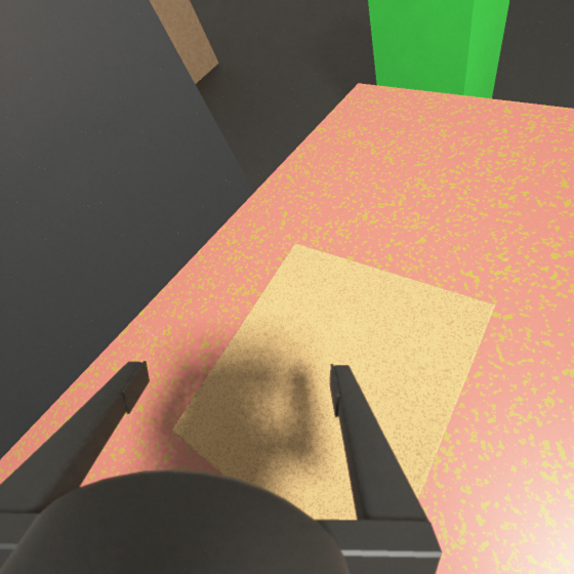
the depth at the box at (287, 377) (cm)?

17.4 cm

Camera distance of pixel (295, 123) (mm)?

1799 mm

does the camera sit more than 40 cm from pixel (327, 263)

nope

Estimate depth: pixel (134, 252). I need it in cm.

61.9 cm

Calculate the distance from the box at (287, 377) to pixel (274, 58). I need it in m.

2.652 m

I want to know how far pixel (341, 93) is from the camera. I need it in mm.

1800 mm

